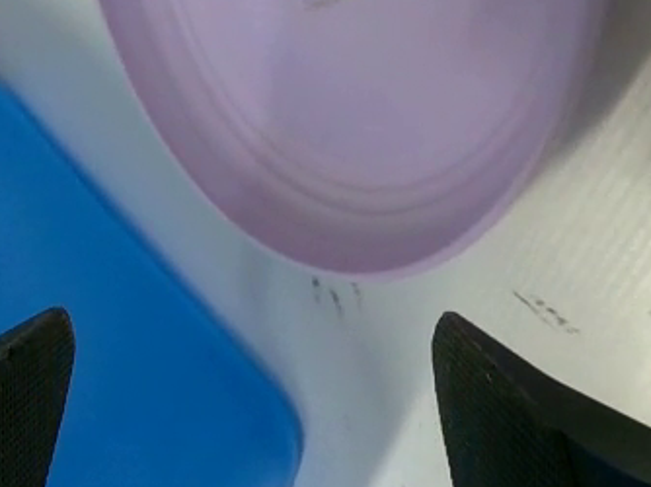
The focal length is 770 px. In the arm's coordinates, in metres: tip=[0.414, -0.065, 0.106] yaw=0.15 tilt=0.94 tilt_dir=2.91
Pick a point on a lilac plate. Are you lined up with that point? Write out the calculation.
Lilac plate: pixel (351, 4)
Where the gripper would land if it went straight down: (484, 214)
Gap right in the picture ~ -0.066 m
Gap up in the picture ~ 0.033 m
Picture right, in the arm's axes = (cos(yaw), sin(yaw)) = (cos(0.15), sin(0.15)) = (0.989, 0.149)
Picture up, in the arm's axes = (-sin(yaw), cos(yaw)) = (-0.149, 0.989)
Move = gap right * picture right + gap up * picture up = -0.066 * (0.989, 0.149) + 0.033 * (-0.149, 0.989) = (-0.070, 0.023) m
Goal = tip + move = (0.414, -0.065) + (-0.070, 0.023) = (0.344, -0.042) m
Distance to move = sqrt((-0.070)**2 + 0.023**2) = 0.074 m
Lined up (within 0.02 m)? 0.074 >= 0.02, so no
